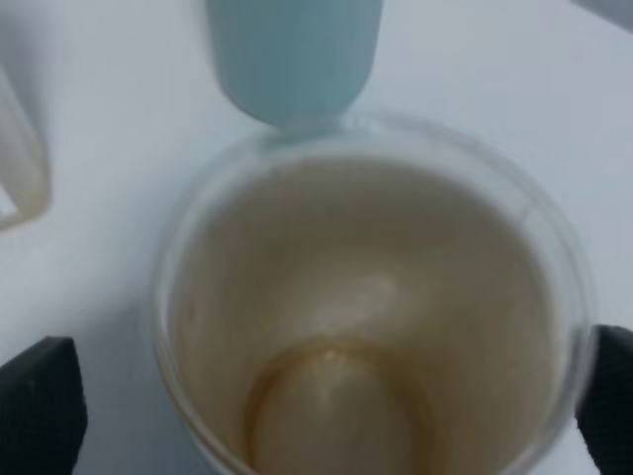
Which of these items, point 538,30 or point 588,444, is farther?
point 538,30

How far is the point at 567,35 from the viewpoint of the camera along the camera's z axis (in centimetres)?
28.8

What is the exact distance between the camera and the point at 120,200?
0.228 metres

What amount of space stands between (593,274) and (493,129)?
7.3 centimetres

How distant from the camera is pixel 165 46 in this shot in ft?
0.909

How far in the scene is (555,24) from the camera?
29.3 cm

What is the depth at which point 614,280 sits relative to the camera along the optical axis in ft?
0.670

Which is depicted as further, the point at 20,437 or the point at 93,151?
the point at 93,151

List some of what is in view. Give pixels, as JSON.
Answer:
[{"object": "little beverage", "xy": [341, 406]}]

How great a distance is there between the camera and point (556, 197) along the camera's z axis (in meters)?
0.225

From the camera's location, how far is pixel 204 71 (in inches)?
10.59

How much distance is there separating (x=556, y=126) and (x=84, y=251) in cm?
19.3

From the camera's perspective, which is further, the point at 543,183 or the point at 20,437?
the point at 543,183

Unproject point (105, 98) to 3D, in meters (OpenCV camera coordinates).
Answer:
(-0.089, -0.061, 0.256)

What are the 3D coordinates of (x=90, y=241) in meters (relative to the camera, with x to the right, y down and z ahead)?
(-0.081, 0.000, 0.218)

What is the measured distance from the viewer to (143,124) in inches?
9.80

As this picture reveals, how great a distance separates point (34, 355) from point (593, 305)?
6.65 inches
